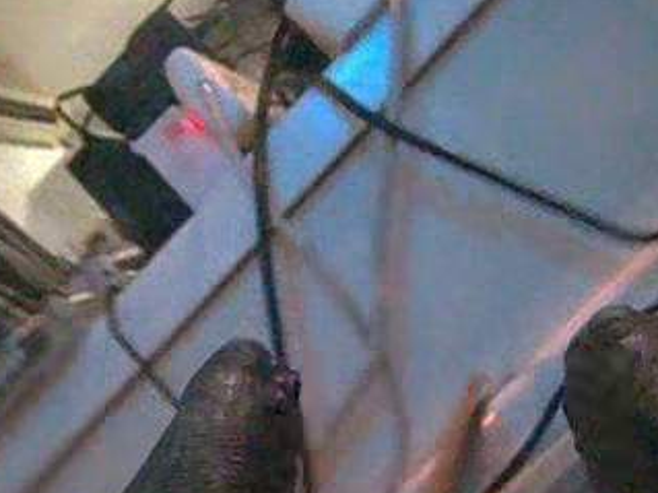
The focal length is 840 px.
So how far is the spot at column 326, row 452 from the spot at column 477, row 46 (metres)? 0.243
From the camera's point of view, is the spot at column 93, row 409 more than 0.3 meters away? yes
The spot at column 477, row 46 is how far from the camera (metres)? 0.454
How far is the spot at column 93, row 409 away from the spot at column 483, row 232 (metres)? 0.244
